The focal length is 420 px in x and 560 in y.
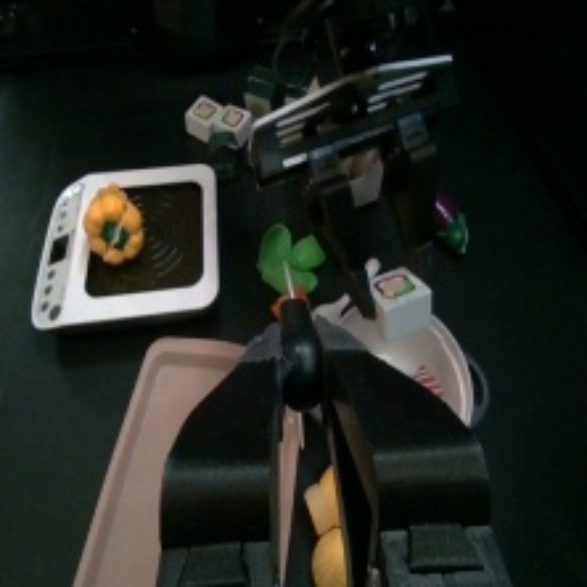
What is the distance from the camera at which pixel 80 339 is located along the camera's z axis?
1.368 feet

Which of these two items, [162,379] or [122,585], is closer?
[122,585]

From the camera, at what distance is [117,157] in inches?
21.67

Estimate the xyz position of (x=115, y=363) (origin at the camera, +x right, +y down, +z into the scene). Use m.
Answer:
(-0.178, 0.052, 0.406)

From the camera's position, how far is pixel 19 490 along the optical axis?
0.343 m

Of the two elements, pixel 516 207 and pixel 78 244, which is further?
pixel 516 207

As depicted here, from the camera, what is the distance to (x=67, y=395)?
1.272ft

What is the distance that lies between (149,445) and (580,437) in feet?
1.308

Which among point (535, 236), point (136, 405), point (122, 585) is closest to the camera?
point (122, 585)

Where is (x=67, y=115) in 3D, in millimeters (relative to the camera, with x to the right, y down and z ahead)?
(-330, -195, 590)

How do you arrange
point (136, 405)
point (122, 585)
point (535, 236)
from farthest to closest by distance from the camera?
1. point (535, 236)
2. point (136, 405)
3. point (122, 585)

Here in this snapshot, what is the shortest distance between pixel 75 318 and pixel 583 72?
2.045 feet

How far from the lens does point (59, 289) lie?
40.8 centimetres

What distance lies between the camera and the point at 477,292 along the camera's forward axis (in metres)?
0.471

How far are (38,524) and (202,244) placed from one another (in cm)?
24.0

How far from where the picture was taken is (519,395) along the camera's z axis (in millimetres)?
411

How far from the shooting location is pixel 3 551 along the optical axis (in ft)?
1.054

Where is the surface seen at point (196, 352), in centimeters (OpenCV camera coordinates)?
(-9.4, 4.4, 40.3)

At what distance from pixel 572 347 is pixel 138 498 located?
1.456 ft

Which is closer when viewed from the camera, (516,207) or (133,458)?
(133,458)

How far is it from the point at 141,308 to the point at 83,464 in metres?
0.116

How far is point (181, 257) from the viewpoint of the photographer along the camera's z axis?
431 mm

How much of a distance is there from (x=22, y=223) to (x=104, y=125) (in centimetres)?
16.2
